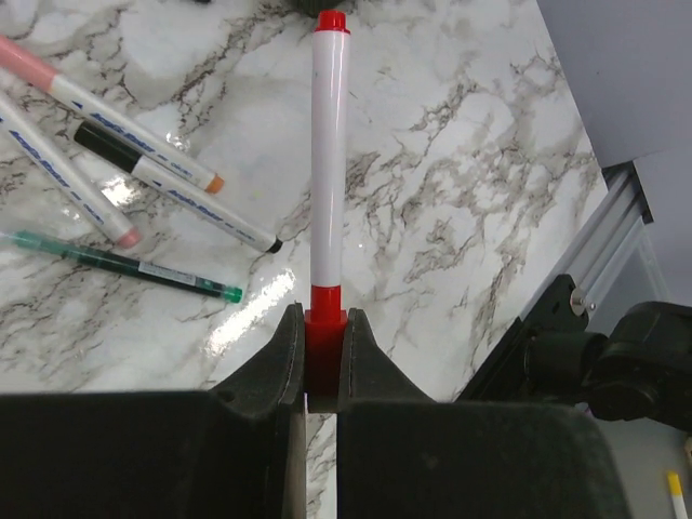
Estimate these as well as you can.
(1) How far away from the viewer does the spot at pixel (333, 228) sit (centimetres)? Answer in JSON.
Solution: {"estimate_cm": 11.6}
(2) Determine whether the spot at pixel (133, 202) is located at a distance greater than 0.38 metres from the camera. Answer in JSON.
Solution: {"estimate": false}
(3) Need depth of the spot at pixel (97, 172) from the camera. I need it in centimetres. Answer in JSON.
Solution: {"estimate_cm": 21.9}
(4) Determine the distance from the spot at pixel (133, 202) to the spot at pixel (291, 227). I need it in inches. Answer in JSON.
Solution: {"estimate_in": 3.7}
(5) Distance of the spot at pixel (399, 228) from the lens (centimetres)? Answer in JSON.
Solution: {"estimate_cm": 33.1}
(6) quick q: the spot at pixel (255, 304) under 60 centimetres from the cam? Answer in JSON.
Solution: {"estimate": true}
